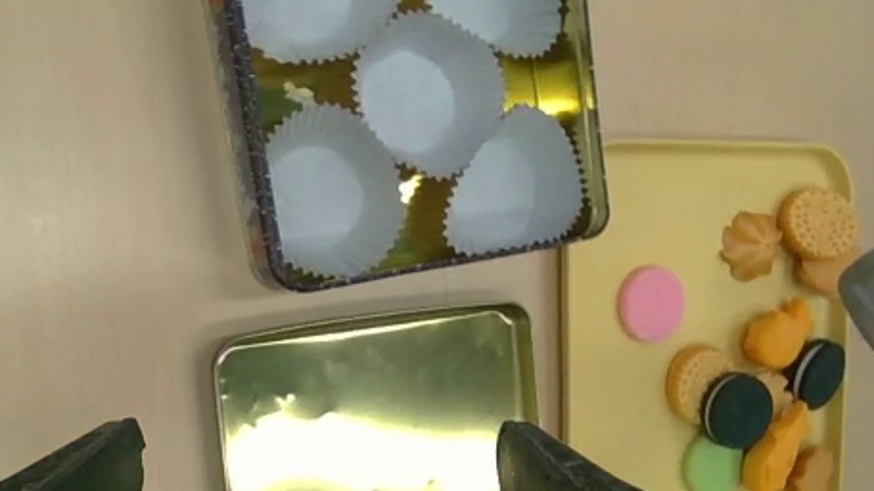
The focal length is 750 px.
Prompt: Does dragging the orange cookie at [817, 221] rightward take it away from the middle of the image?
Response: yes

Prompt: When handing tools across in bottom-to-top image order, which of the black cookie at [736, 407] or the pink cookie at [652, 292] passes over last?
Response: the pink cookie

Prompt: If this photo were printed on thin paper and viewed from the front, which side would the pink cookie at [652, 292] be on, right or left?
Response: right

Prompt: If the orange cookie at [817, 221] must leave the photo by the nearest side, which way does it travel, left or right?
Response: right

